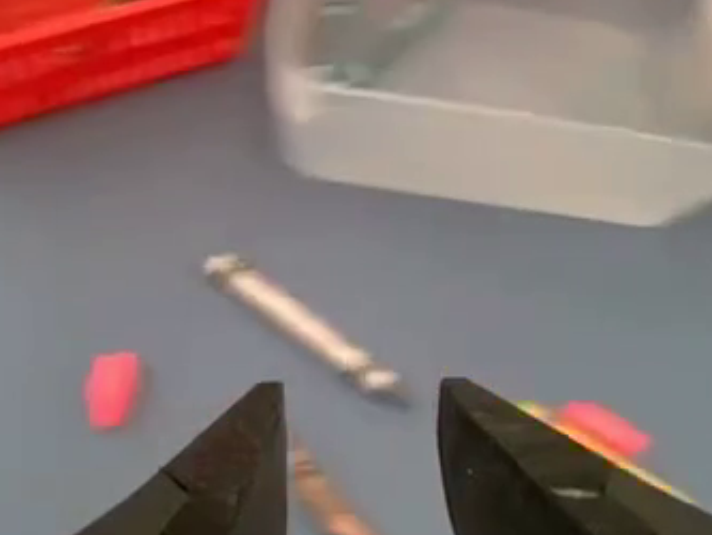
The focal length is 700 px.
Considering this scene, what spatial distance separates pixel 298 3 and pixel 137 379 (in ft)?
0.550

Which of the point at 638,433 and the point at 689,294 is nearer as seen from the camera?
the point at 638,433

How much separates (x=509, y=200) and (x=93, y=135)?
170 mm

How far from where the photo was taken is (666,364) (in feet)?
0.926

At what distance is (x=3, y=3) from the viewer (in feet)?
0.937

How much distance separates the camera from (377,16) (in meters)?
0.325

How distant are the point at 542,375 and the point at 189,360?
0.133 meters

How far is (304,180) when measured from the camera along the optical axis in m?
0.284

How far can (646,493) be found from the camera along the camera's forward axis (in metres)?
0.071

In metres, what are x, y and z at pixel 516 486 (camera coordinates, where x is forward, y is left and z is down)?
(0.077, -0.018, 0.024)

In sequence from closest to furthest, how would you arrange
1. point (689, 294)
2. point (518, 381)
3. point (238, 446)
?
point (238, 446), point (518, 381), point (689, 294)

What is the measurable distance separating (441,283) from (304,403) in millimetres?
73

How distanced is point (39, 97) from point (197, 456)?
0.745 feet

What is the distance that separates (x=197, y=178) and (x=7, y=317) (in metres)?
0.089

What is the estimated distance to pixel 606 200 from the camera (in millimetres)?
283

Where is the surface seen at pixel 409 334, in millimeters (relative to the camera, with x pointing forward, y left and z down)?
(265, -20, 26)

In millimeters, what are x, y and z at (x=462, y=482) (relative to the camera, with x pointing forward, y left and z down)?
(94, -14, 29)

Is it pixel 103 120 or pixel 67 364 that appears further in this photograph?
pixel 103 120

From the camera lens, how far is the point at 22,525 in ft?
0.693

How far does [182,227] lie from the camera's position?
26.5 centimetres

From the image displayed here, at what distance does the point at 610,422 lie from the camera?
0.260m

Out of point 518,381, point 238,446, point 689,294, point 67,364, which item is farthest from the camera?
point 689,294

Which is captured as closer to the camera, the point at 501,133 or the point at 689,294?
the point at 501,133
